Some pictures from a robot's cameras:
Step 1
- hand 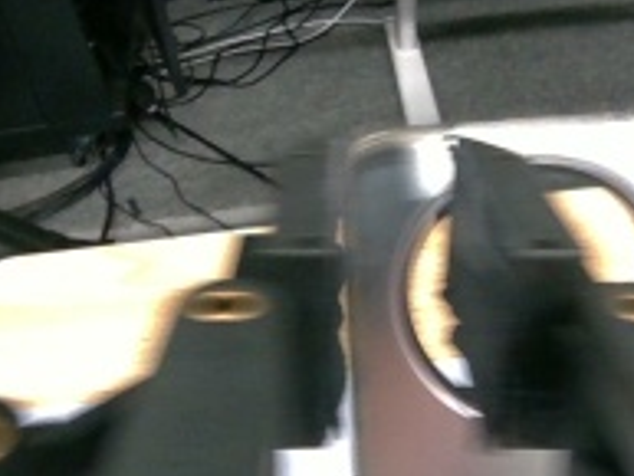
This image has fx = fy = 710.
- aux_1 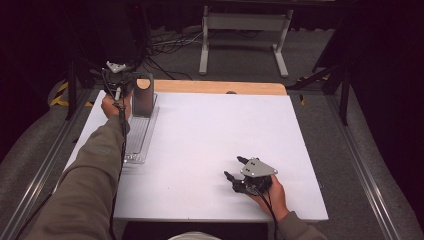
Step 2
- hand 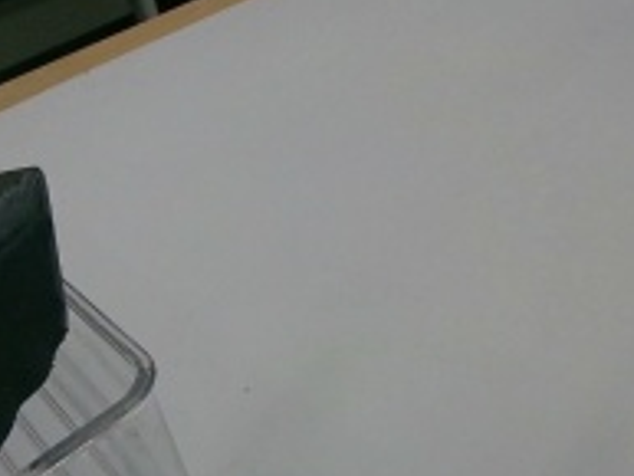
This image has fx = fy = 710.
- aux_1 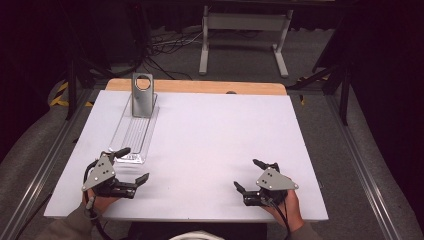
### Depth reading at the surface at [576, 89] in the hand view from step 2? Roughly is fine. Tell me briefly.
0.3 meters from the camera.

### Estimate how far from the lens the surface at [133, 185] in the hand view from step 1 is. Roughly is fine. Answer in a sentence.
I'd say 1.4 meters.

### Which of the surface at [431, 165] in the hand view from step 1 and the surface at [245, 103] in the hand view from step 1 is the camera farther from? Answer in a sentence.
That's the surface at [245, 103] in the hand view from step 1.

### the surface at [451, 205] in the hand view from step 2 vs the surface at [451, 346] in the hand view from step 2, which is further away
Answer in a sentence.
The surface at [451, 205] in the hand view from step 2 sits farther back.

